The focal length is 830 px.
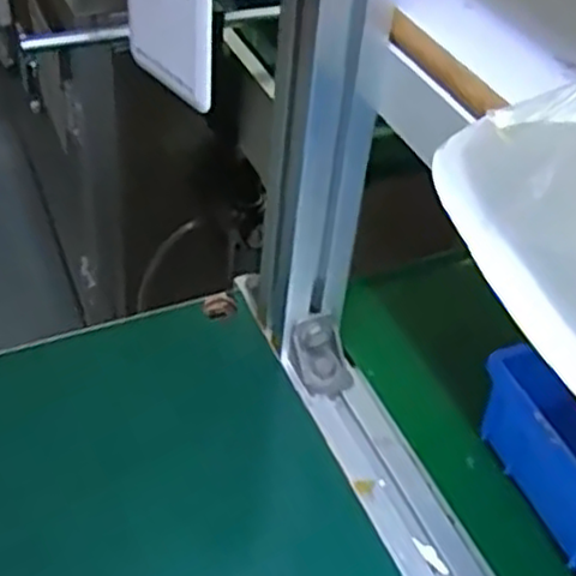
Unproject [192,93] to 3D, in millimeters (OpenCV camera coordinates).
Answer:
(-45, -92, 385)

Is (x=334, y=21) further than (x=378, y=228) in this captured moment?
No

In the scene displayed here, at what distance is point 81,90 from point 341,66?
66.7cm

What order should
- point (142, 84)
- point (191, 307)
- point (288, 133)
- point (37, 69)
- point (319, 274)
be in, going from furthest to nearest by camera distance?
1. point (37, 69)
2. point (142, 84)
3. point (191, 307)
4. point (319, 274)
5. point (288, 133)

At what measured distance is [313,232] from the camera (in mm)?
478

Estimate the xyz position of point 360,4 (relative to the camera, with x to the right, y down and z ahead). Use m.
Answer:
(0.034, -0.130, 0.372)

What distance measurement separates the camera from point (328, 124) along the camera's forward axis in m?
0.42

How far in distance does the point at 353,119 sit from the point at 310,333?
14.9cm

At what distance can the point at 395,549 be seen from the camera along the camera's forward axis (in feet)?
1.47

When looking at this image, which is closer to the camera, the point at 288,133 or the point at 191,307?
the point at 288,133

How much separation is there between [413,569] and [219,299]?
21.0 cm

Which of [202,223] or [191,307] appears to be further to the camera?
[202,223]

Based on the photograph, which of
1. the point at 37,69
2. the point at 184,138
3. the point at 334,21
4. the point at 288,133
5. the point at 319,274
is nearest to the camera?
the point at 334,21

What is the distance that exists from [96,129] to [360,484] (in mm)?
747

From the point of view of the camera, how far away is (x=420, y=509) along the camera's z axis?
1.542ft

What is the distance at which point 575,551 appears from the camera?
0.44 metres

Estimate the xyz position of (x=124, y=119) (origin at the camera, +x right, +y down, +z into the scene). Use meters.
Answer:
(-0.212, -0.217, 1.051)

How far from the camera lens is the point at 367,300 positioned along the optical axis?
64.4 centimetres

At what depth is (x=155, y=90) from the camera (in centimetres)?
98.7

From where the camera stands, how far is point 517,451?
470mm

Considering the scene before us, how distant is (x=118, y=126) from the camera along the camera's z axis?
42.01 inches

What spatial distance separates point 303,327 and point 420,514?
0.13 metres

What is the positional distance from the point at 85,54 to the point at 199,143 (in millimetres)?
226
